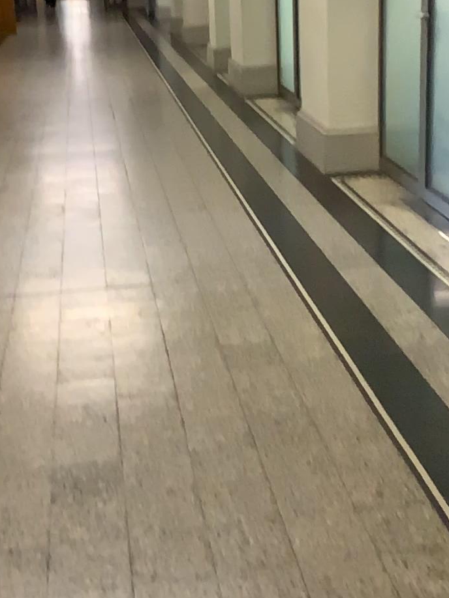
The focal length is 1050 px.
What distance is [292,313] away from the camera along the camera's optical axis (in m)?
4.23

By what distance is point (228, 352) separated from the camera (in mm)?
3879

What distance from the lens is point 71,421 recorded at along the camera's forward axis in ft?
11.1

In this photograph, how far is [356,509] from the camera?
2822 millimetres

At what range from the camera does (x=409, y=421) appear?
10.9 feet

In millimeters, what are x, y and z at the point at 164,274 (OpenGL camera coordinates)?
(-267, 111, -4703)

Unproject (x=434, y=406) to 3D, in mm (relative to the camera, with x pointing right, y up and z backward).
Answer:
(674, -345, -3405)

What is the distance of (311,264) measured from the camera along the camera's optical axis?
4.81 meters

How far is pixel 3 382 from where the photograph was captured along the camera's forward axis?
12.2 ft

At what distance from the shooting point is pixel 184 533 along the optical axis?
2.74m

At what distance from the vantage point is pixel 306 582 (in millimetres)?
2521
